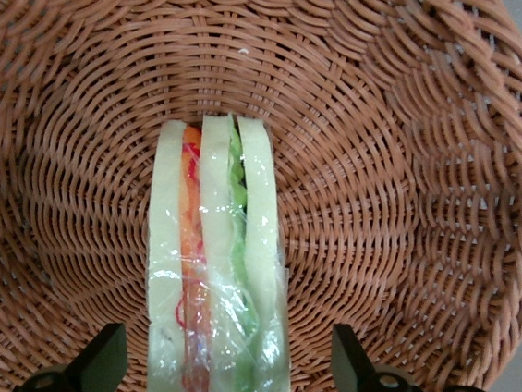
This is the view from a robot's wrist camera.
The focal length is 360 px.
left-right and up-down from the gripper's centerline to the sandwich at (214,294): 4 millimeters left, 30 millimeters up
